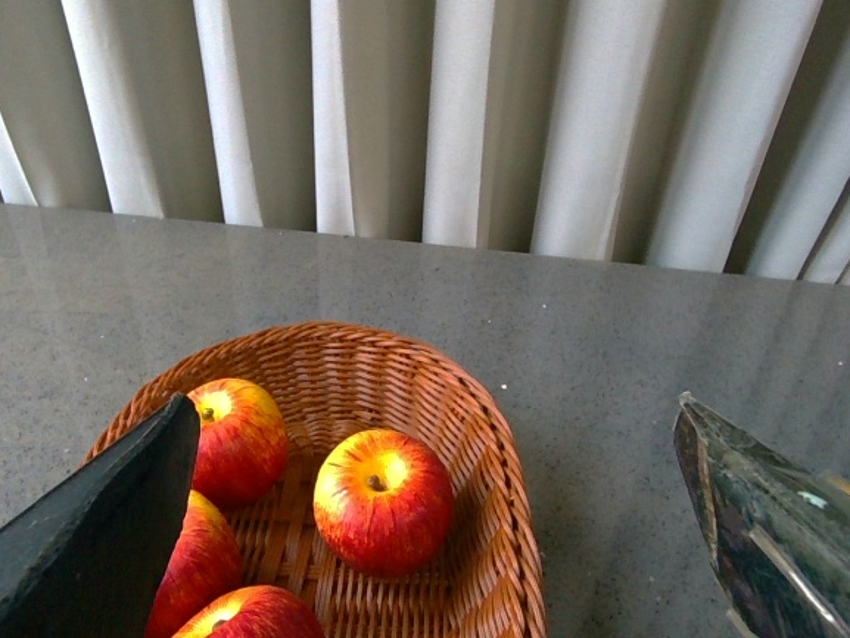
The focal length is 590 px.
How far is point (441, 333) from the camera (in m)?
0.541
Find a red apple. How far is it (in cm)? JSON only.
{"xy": [383, 497], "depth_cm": 28.3}
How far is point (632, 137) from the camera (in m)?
0.580
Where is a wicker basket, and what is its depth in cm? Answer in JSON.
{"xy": [341, 379], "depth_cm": 41.9}
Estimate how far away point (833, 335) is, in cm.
54.9
